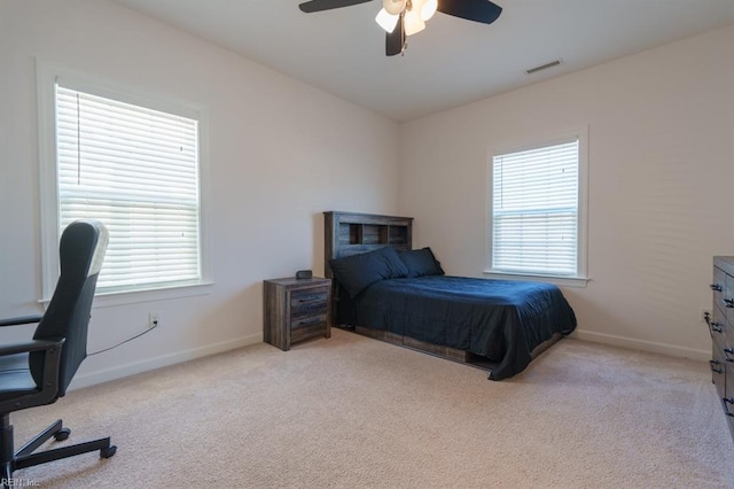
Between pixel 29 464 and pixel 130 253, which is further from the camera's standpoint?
pixel 130 253

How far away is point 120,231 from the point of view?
244 centimetres

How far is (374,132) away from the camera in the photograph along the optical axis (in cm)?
454

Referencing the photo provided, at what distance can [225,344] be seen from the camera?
299 cm

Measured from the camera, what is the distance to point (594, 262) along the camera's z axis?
3.27m

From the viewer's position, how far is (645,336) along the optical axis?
3010 mm

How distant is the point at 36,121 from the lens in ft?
6.83

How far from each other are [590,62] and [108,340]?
4.76 metres

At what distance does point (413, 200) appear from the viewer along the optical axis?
4.79 meters

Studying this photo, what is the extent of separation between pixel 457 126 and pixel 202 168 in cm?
309

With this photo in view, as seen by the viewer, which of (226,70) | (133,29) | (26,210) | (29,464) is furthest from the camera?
(226,70)

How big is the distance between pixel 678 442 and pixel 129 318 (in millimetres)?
3461

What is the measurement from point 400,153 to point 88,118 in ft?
12.0

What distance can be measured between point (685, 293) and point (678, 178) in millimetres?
994

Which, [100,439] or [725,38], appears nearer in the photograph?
[100,439]

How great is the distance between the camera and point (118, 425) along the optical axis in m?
1.80

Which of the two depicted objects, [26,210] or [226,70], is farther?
[226,70]

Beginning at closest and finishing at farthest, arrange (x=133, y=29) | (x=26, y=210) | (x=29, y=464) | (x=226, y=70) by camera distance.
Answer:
1. (x=29, y=464)
2. (x=26, y=210)
3. (x=133, y=29)
4. (x=226, y=70)

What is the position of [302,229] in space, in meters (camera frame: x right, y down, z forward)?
(-0.72, -0.17, 3.64)

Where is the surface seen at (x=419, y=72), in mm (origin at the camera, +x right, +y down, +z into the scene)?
(535, -1757, 3357)

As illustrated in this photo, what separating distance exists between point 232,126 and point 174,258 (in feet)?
4.24

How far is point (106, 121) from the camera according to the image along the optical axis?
2367mm

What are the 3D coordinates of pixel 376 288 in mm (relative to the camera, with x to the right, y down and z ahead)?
(100, 455, 3377)
